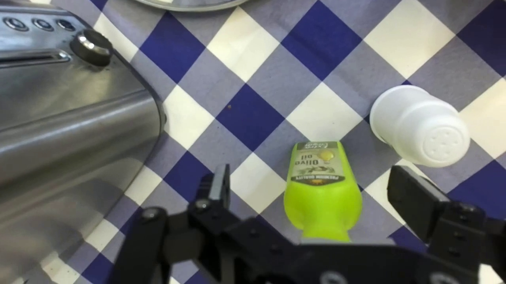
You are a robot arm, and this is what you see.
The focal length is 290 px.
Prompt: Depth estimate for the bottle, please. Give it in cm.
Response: Somewhere near 15.0 cm.

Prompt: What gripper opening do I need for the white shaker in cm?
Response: Just about 3.9 cm.

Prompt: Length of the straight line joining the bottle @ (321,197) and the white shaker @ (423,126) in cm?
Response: The distance is about 6.6 cm.

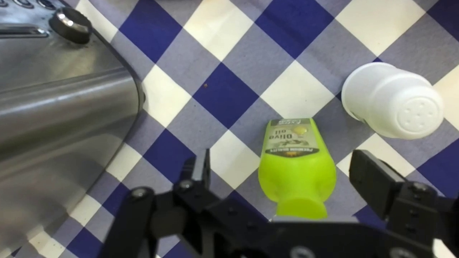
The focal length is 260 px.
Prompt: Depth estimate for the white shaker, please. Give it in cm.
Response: Somewhere near 14.0 cm.

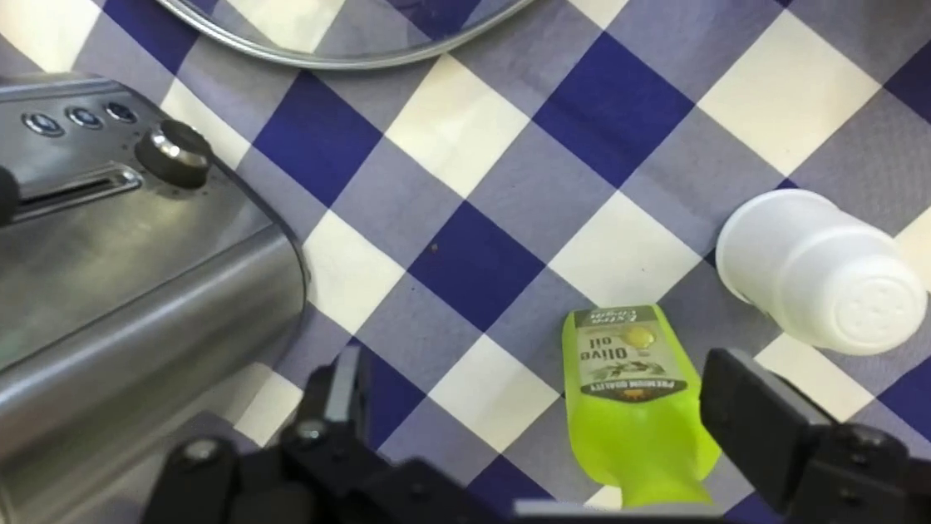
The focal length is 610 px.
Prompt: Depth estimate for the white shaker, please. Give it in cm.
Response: Somewhere near 17.4 cm.

